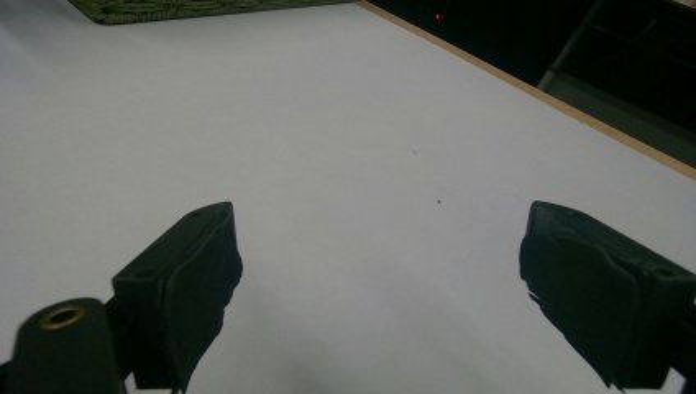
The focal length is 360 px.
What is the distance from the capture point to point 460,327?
0.169m

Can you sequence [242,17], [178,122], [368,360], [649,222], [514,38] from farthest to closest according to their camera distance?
[514,38]
[242,17]
[649,222]
[178,122]
[368,360]

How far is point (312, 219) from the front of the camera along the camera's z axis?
194 millimetres

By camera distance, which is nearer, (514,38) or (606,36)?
(606,36)

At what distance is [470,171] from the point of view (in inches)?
10.46

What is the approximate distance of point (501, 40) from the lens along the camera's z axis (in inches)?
64.09

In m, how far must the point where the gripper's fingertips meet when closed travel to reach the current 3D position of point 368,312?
0.068

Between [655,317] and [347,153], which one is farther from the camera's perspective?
[347,153]

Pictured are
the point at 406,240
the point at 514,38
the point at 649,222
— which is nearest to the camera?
the point at 406,240

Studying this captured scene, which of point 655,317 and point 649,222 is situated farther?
point 649,222

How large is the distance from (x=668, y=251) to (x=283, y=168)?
0.277m

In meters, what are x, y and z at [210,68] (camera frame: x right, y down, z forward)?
(-0.108, -0.102, 0.281)

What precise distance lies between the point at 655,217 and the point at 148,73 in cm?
40.5

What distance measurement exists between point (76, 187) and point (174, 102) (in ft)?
0.296

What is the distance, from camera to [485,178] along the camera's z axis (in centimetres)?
26.3

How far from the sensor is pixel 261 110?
0.255 m

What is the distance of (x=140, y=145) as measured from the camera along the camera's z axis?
0.202 meters

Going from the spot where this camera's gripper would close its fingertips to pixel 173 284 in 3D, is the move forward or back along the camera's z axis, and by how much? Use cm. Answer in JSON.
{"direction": "back", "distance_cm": 5.0}

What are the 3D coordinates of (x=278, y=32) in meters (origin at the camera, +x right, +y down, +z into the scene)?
(-0.070, -0.168, 0.362)

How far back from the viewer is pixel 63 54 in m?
0.246

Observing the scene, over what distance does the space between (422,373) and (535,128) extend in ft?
0.943

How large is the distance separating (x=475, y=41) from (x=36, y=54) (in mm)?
1815

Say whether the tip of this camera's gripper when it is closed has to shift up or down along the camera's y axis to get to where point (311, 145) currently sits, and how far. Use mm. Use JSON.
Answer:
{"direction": "up", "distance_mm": 41}

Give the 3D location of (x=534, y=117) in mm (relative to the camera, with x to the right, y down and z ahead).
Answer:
(193, -82, 366)

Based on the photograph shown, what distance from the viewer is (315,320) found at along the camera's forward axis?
154 mm

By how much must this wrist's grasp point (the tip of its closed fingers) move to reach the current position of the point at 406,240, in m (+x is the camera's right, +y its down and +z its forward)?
(0.024, 0.018, 0.088)

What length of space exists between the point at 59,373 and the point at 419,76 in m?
0.371
